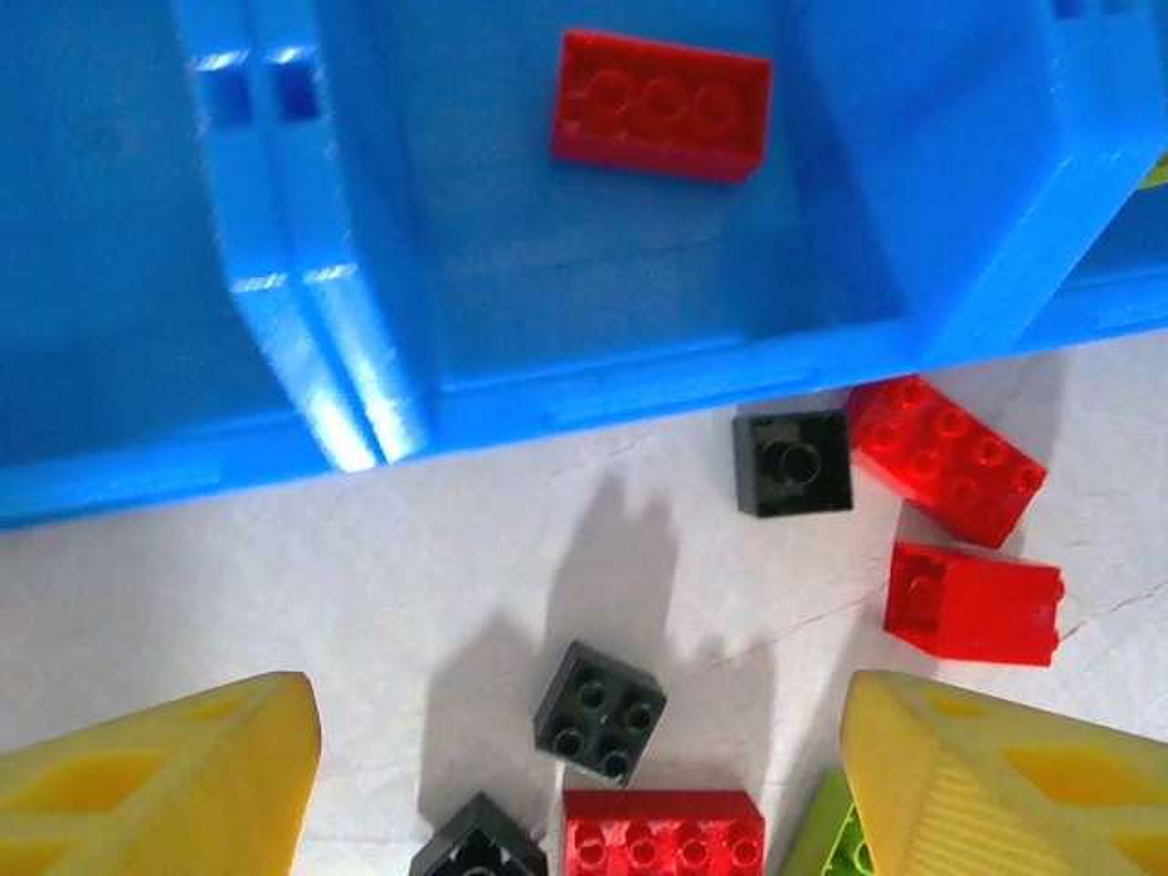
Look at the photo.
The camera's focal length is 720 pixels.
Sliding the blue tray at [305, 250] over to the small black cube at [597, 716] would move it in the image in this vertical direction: down.
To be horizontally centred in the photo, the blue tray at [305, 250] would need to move right.
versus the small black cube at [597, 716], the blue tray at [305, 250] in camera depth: closer
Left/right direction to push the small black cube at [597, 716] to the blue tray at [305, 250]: left.
